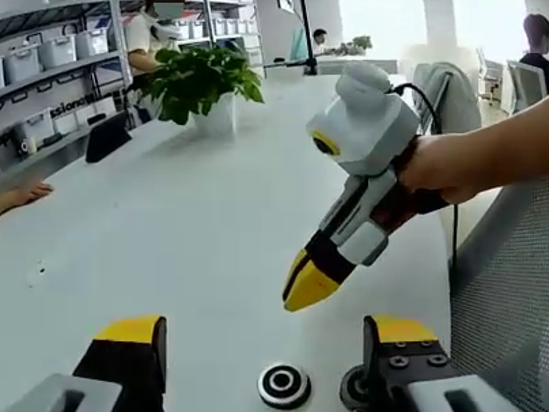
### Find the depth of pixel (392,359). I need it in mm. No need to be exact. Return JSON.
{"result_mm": 73}

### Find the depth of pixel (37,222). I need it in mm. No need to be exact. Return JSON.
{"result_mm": 537}

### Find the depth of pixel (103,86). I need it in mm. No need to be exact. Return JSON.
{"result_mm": 2430}

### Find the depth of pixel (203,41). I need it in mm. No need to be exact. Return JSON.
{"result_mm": 3094}

